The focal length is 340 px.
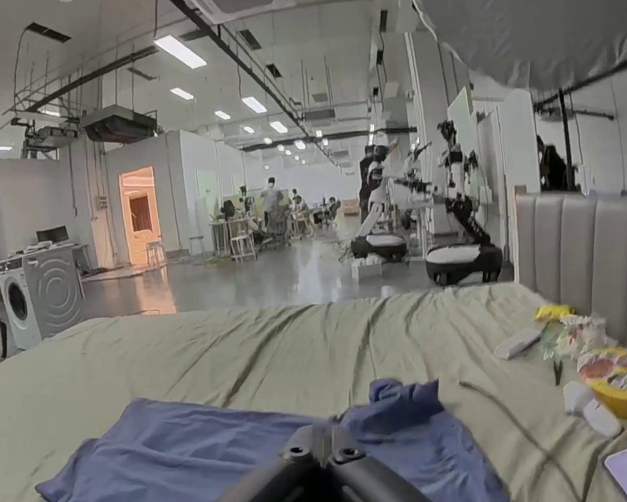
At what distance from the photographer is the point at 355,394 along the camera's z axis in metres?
0.613

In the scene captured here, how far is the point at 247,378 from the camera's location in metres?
0.722

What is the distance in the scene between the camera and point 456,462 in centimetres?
37.8

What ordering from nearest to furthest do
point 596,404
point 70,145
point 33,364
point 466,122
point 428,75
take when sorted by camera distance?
point 596,404
point 33,364
point 466,122
point 428,75
point 70,145

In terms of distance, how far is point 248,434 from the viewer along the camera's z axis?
0.507m

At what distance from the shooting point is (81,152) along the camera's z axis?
666.7 centimetres

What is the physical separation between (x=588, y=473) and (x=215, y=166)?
8.679 m

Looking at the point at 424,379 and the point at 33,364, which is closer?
the point at 424,379

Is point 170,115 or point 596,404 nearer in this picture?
point 596,404

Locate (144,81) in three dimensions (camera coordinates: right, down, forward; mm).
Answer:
(-4108, -4220, 7055)

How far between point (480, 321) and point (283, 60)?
898.8 centimetres

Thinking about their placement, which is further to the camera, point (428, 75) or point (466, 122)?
point (428, 75)

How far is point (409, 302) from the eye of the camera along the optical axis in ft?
3.691

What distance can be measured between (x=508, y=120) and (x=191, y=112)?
747.8 centimetres

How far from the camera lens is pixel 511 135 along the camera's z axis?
2.823 meters

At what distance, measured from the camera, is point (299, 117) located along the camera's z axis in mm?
8149

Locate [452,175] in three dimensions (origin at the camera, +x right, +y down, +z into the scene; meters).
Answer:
(1.190, -0.668, 2.745)

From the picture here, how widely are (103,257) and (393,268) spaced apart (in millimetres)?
6637

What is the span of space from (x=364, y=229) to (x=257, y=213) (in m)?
3.201

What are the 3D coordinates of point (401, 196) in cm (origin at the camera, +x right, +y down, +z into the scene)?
(112.8, -71.9, 426.5)

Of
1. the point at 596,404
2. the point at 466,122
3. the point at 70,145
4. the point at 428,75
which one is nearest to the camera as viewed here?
the point at 596,404

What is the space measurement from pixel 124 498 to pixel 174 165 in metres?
7.723

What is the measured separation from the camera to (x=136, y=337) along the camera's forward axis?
1079 millimetres
